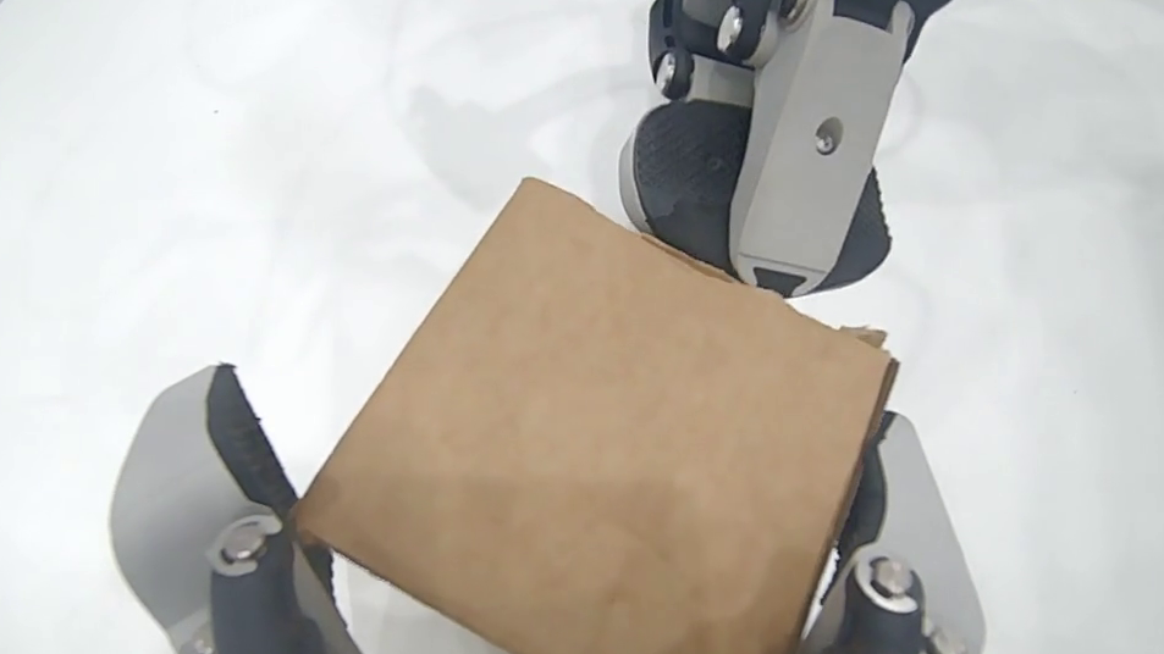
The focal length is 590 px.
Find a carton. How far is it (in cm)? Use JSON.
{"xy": [610, 463], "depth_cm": 10.1}
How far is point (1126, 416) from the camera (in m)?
0.206
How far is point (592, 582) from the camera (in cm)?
9.2
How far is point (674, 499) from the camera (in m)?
0.099
